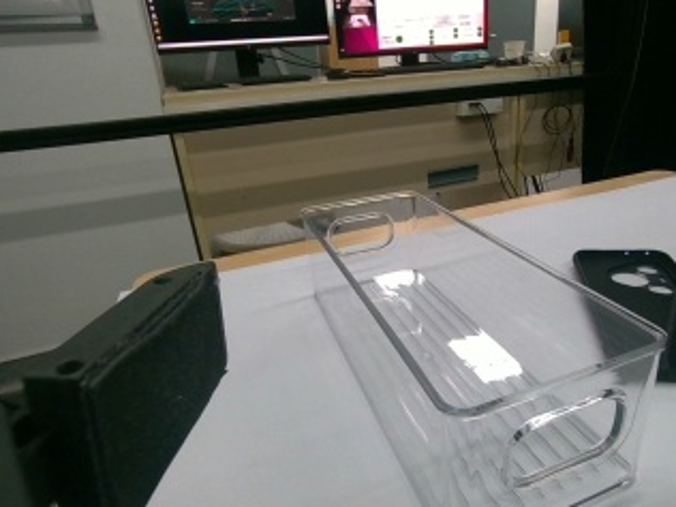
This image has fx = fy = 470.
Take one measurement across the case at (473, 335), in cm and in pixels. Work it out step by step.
Actual span ≈ 12.8 cm
Endpoints: (402, 464), (521, 251)
Apparent span = √((521 - 402)² + (464 - 251)²) = 244 px
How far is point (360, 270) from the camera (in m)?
0.418
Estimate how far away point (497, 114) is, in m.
1.727
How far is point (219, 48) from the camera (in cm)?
163.9
